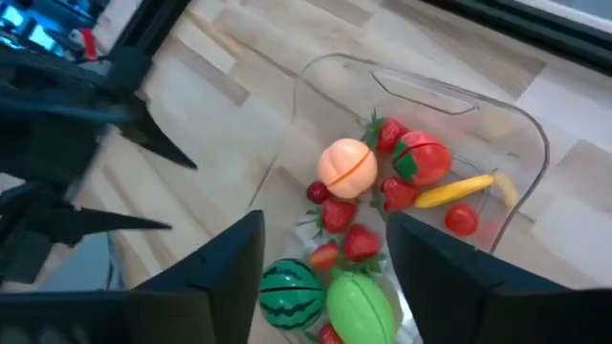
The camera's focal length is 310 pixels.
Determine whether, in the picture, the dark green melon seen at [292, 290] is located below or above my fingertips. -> below
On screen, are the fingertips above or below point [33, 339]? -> above
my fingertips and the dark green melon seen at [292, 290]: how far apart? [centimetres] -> 16.8 centimetres
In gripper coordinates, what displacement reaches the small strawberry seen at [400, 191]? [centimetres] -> right: 7.0 centimetres, down: 5.4 centimetres and forward: 14.7 centimetres
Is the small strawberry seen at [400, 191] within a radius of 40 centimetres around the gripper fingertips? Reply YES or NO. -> YES
